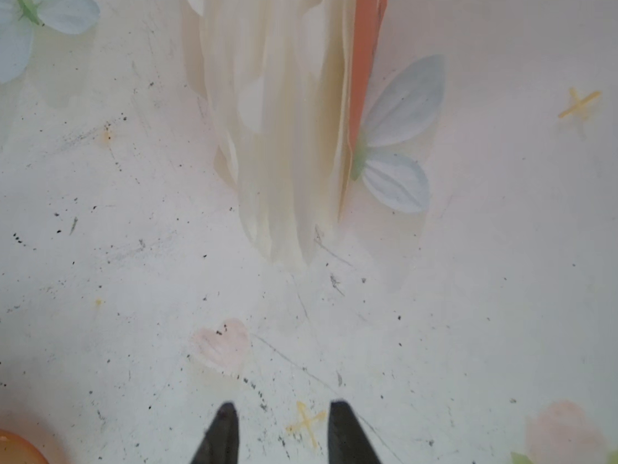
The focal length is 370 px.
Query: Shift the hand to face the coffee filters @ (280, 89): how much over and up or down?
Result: 1 mm right, then 66 mm up
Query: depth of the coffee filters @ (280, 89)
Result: 119 mm
